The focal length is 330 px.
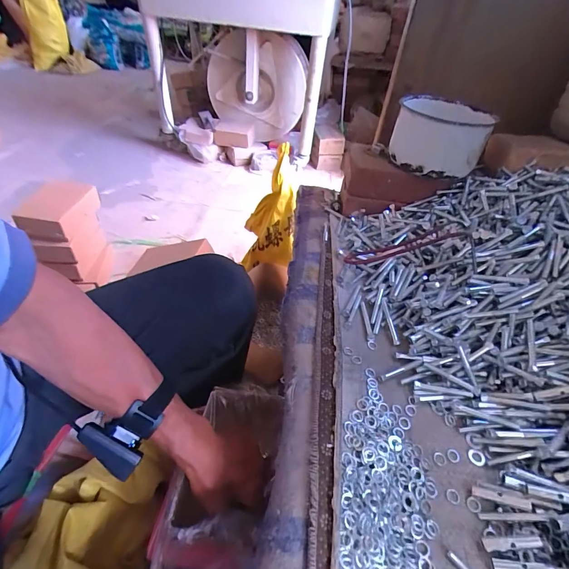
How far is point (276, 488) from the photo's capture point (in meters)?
0.297

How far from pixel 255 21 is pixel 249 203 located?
671mm

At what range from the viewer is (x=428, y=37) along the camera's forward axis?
576 millimetres

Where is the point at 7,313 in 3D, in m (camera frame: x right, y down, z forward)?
(-0.229, 0.024, 0.275)

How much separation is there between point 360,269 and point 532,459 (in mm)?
272

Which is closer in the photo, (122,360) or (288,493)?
(288,493)

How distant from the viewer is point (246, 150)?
1696 mm

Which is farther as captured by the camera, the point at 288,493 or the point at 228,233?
the point at 228,233

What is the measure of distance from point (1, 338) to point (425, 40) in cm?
73.8

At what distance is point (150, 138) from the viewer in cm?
194.4

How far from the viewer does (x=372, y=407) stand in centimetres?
33.5

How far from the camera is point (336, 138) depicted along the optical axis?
1.716 m

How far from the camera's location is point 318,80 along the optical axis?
1.253 m

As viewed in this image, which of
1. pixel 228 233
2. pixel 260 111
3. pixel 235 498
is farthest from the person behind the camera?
pixel 260 111

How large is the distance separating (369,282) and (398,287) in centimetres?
3.9

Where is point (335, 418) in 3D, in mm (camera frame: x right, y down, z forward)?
(49, 129, 320)

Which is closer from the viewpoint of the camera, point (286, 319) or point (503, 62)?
point (286, 319)

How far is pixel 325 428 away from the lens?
0.313 m

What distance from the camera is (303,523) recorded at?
10.33 inches

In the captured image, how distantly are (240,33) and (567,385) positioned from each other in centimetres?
158.8

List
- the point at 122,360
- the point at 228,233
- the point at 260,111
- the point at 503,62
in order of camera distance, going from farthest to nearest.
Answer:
the point at 260,111 → the point at 228,233 → the point at 503,62 → the point at 122,360

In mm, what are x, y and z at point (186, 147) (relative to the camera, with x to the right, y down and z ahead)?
(-526, -735, 1785)

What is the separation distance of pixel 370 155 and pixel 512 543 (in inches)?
20.68
